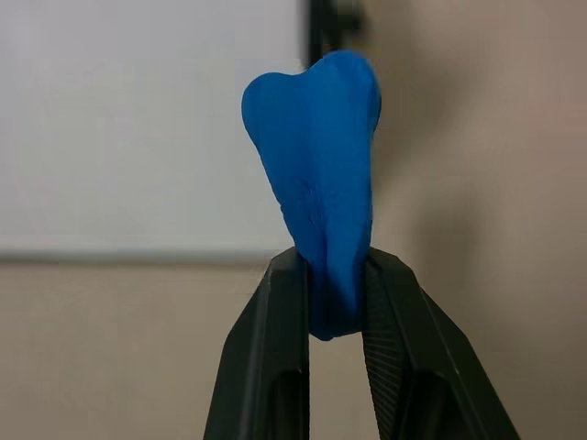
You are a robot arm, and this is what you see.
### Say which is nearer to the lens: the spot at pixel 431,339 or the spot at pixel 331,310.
the spot at pixel 431,339

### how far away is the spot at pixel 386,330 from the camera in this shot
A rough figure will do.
68 millimetres

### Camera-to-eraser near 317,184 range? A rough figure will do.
86 millimetres

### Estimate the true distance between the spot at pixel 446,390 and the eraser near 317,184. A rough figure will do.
49 millimetres

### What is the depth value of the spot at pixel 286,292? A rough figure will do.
72 millimetres

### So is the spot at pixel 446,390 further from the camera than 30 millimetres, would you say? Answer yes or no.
yes

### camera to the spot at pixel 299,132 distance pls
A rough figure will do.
88 millimetres

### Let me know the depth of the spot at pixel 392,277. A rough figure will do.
75 millimetres

